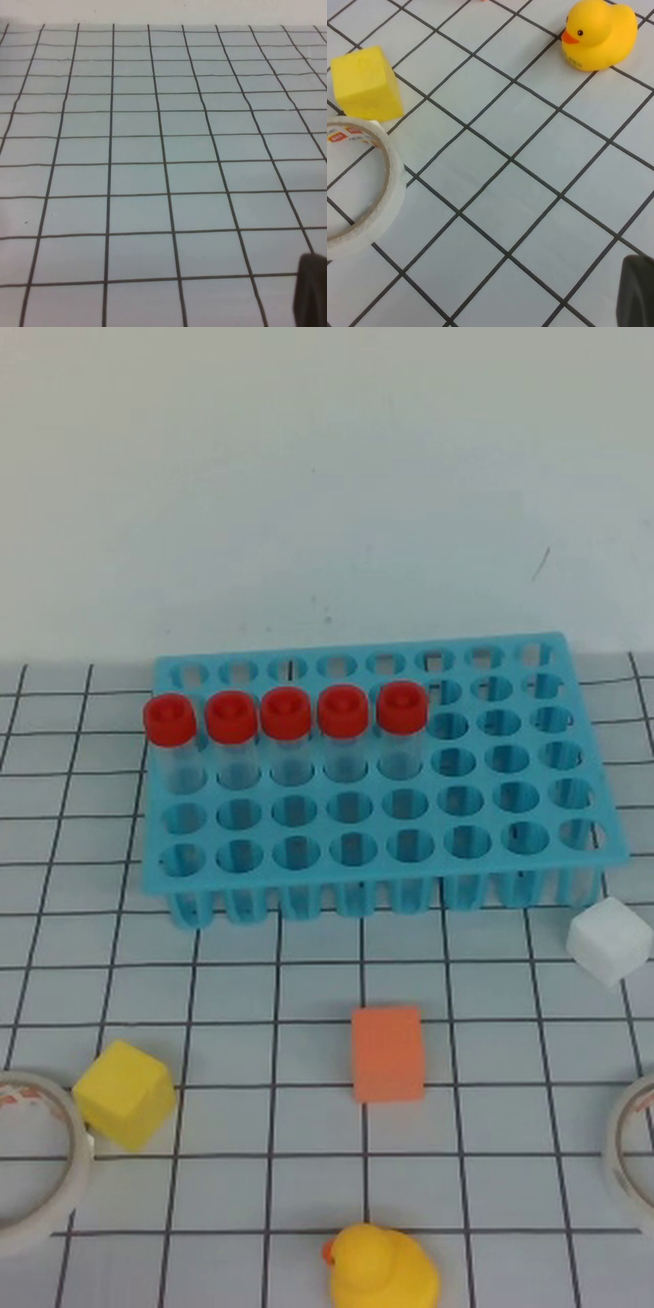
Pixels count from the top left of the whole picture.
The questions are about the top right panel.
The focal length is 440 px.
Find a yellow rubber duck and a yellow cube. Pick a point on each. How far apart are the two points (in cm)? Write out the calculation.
Yellow rubber duck: at (601, 33), depth ≈ 27.0 cm
Yellow cube: at (365, 83), depth ≈ 27.3 cm
Difference across the image ≈ 14.8 cm
Depth difference = 27.3 − 27.0 = 0.3 cm
Distance = √(difference across the image² + depth difference²) = √(14.8² + 0.3²) = 14.8 cm
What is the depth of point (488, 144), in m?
0.28
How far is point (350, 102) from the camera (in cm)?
27.5
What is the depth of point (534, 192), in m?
0.26
